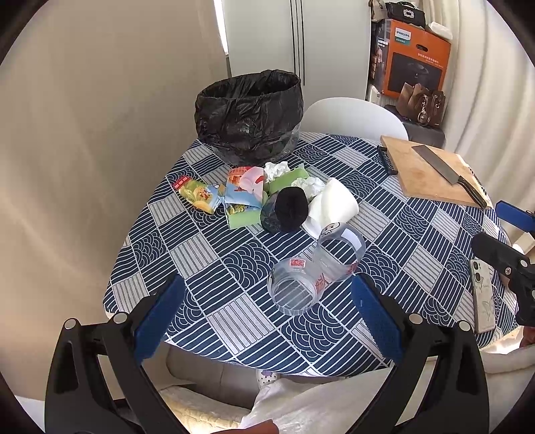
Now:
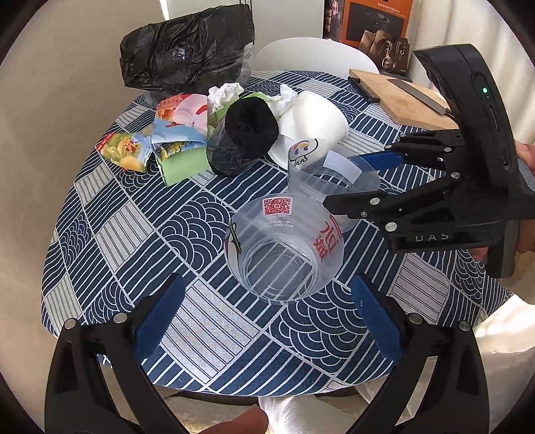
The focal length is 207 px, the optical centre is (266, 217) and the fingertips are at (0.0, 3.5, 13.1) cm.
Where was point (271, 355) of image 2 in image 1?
[278, 343]
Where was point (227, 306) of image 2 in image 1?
[259, 311]
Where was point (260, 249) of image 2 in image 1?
[285, 282]
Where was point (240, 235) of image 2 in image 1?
[275, 274]
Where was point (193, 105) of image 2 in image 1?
[254, 175]
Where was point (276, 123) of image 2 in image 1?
[307, 208]
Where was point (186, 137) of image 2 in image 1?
[248, 202]
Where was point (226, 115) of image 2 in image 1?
[276, 199]
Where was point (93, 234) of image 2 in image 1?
[168, 250]
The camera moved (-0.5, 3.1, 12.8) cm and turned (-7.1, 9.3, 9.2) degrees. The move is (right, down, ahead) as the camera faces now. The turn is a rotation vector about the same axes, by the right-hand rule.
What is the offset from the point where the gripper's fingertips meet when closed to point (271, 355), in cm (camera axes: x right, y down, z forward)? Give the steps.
Match in image 1: (278, 343)
Lens distortion: too large to triangulate
Estimated depth ≈ 13.9 cm
Right of the camera ≈ 0.4 cm
Down from the camera ≈ 11.1 cm
Offset = (right, down, depth) - fingertips = (0.4, 11.1, 13.9) - (0.0, 3.5, 13.1) = (0.4, 7.6, 0.8) cm
Would the fingertips close on that exact spot? no
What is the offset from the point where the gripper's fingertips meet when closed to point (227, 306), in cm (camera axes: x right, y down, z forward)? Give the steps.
Match in image 1: (259, 311)
Lens distortion: too large to triangulate
Estimated depth ≈ 16.2 cm
Right of the camera ≈ -3.3 cm
Down from the camera ≈ 7.6 cm
Offset = (right, down, depth) - fingertips = (-3.3, 7.6, 16.2) - (0.0, 3.5, 13.1) = (-3.3, 4.1, 3.1) cm
Would the fingertips close on that exact spot? no
